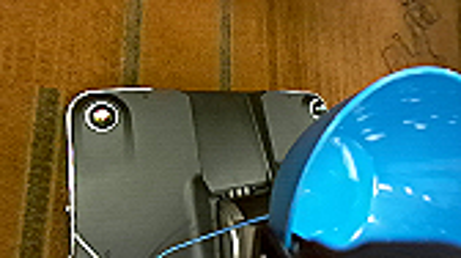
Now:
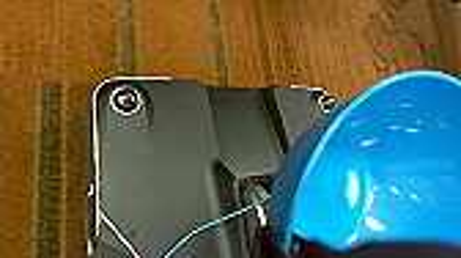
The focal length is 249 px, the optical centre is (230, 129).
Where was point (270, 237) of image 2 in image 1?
on the gripper
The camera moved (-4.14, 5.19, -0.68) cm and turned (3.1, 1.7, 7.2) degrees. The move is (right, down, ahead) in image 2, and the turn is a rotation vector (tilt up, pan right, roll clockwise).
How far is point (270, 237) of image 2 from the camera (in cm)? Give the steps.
Match in image 1: it moves with the camera, so can't triangulate
Estimated depth ≈ 15.4 cm
